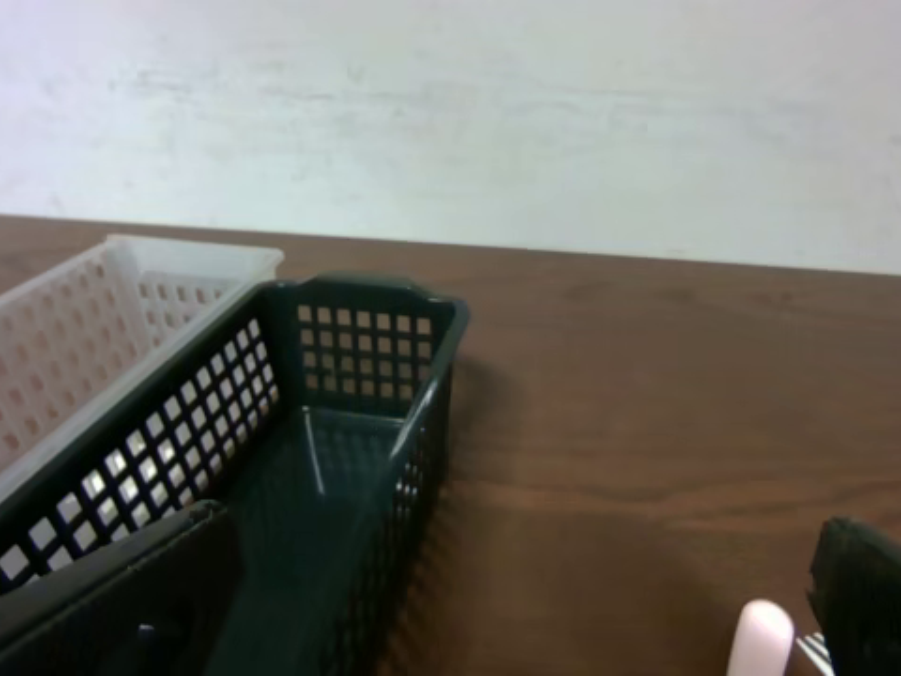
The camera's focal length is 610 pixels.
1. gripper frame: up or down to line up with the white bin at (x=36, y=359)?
down
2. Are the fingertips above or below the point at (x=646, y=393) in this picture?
below
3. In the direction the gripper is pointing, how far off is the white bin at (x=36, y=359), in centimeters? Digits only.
23.9
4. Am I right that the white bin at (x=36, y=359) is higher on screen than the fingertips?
yes
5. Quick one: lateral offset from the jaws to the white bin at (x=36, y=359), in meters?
left: 0.284
